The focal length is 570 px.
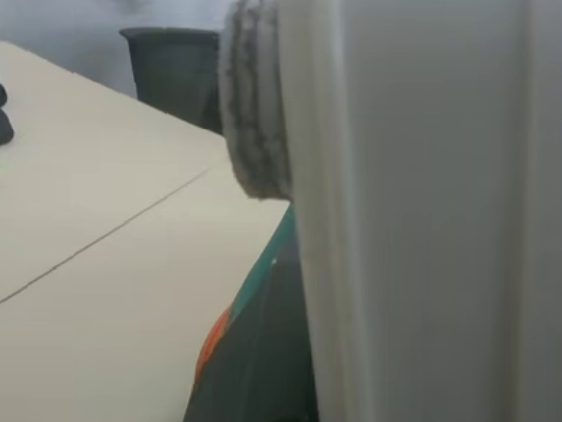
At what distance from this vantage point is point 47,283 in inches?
18.45

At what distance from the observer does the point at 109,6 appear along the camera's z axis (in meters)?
1.006

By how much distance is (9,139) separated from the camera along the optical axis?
641mm

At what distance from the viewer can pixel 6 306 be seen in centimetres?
43.4

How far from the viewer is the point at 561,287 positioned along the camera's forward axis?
0.194 feet
